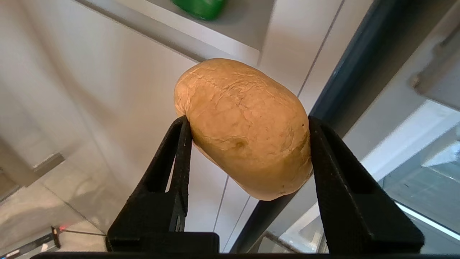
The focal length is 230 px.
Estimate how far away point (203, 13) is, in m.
0.248
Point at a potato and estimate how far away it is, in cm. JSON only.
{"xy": [244, 126], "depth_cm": 10.2}
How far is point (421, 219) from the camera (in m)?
0.272
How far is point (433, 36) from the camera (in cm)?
14.2
